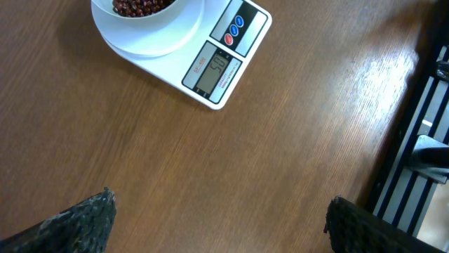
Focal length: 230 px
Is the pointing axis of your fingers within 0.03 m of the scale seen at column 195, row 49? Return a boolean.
false
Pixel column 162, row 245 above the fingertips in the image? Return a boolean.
false
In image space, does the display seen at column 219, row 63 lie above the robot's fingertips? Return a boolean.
true
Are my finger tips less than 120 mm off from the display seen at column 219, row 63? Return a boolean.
false
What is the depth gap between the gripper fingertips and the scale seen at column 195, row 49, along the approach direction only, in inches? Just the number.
9.4
